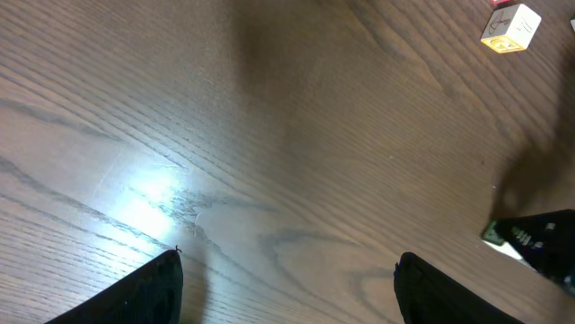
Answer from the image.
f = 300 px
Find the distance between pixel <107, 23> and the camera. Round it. 22 centimeters
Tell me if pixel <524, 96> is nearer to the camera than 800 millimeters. yep
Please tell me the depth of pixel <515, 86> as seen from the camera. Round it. 32 centimeters
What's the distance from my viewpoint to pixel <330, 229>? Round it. 31 centimeters
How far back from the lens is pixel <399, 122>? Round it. 30 centimeters
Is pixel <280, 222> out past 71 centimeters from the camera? nope
